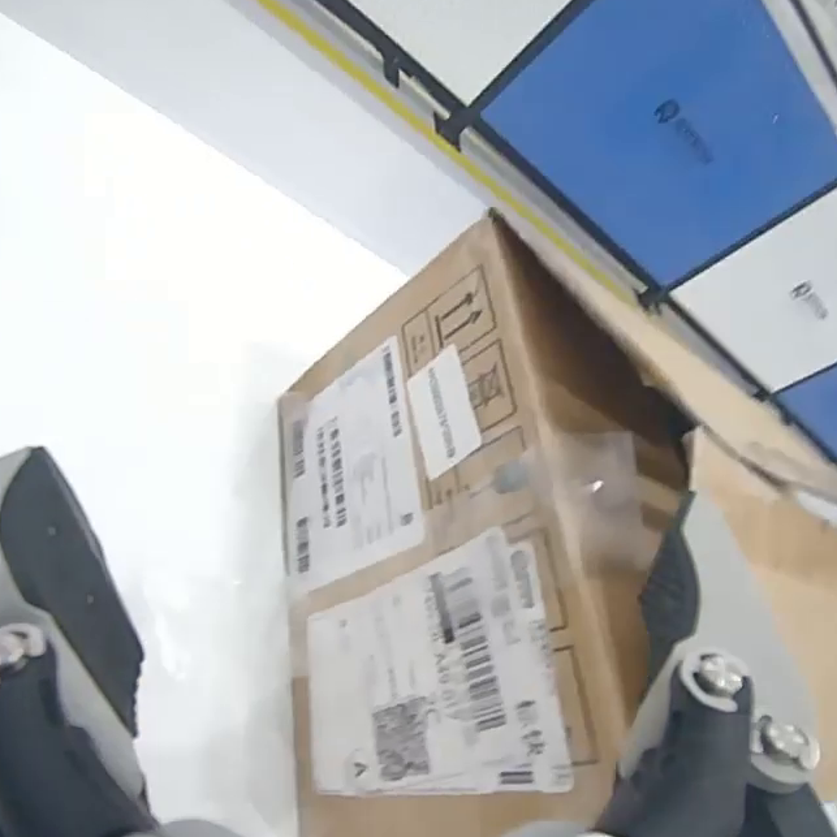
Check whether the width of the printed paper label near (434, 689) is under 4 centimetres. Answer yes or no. No
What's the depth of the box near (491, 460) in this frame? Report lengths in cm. 23.4 centimetres
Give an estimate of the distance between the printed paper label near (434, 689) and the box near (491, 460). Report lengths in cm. 8.7 centimetres
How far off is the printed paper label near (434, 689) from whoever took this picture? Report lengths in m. 0.229 metres
